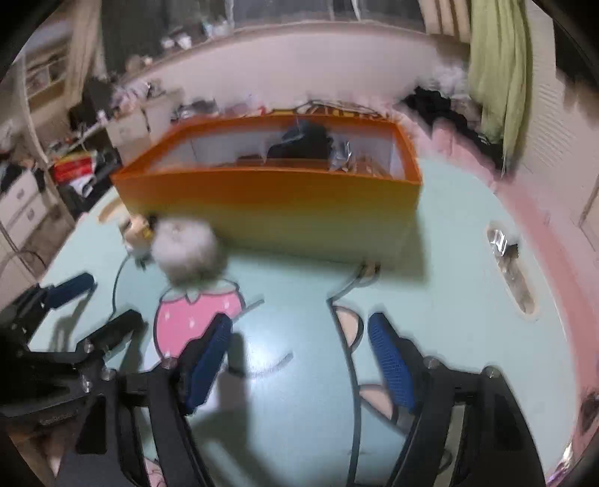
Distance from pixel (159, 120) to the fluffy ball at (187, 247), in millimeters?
1415 millimeters
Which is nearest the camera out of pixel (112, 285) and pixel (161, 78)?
pixel (112, 285)
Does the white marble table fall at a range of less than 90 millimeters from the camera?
This image doesn't seem to have a white marble table in it.
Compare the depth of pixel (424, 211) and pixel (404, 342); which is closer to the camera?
pixel (404, 342)
